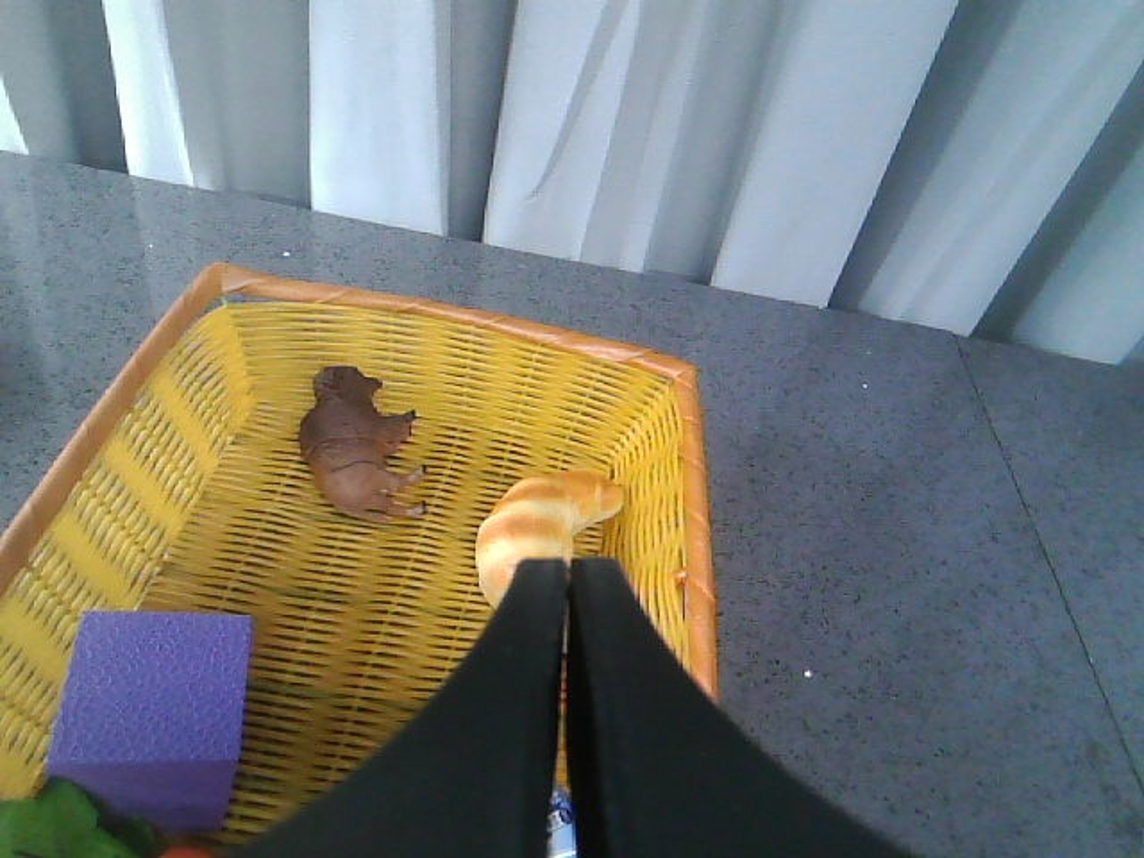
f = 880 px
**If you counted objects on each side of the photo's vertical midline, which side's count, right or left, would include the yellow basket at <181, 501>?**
left

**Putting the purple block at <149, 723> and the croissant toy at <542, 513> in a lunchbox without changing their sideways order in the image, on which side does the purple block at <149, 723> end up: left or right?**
left

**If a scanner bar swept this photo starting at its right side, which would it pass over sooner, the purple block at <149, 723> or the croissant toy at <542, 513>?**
the croissant toy

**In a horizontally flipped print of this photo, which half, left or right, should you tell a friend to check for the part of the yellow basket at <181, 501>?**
right

